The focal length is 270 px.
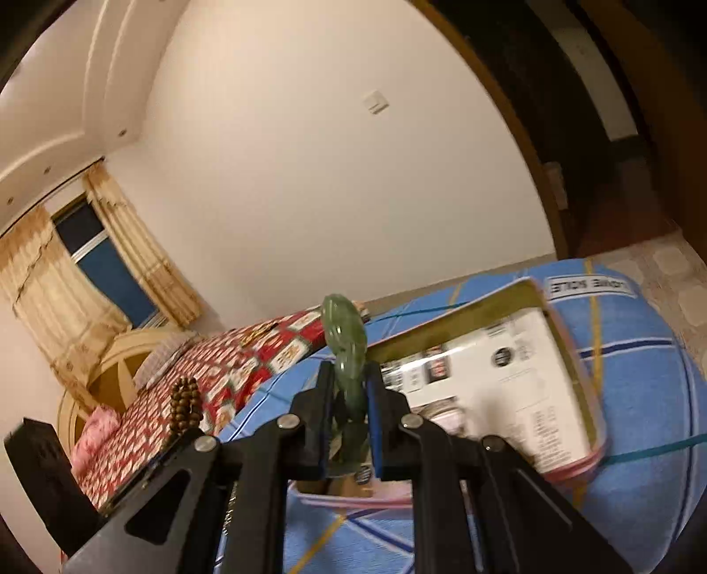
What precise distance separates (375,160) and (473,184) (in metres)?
0.461

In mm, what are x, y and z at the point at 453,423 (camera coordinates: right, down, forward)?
(81, 91, 177)

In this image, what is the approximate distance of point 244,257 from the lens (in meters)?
2.058

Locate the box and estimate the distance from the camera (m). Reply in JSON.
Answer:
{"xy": [570, 380], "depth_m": 0.126}

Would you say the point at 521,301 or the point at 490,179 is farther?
the point at 490,179

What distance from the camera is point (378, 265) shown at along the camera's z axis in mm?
1517

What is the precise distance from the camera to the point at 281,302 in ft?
7.241

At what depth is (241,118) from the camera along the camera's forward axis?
124.1cm

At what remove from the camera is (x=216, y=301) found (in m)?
2.263

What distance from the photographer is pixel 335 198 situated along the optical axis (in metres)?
1.359

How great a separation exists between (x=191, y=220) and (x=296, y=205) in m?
1.253

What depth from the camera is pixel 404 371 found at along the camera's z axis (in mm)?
251

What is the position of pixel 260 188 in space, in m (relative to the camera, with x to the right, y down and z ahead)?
(-0.533, -0.707, 1.531)

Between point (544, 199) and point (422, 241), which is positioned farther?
point (422, 241)

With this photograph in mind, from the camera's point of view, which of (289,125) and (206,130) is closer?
(289,125)

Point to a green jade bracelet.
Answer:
[347,349]

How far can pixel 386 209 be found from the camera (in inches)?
49.99

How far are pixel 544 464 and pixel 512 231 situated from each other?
47.03 inches

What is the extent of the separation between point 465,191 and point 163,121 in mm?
2265
